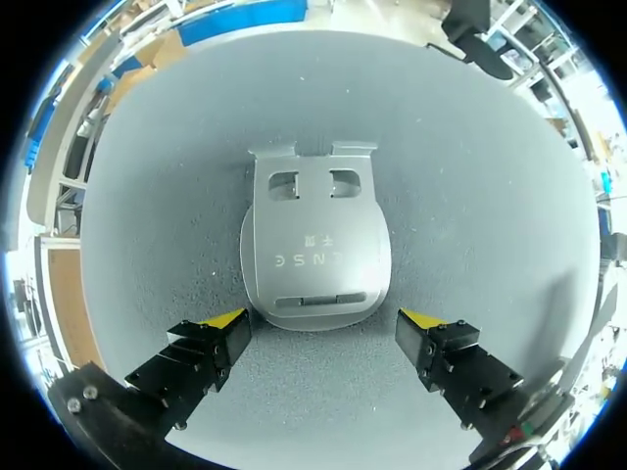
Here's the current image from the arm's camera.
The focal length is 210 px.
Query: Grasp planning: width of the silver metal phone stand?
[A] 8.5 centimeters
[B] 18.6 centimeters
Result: A
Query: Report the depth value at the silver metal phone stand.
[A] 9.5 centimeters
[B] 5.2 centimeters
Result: A
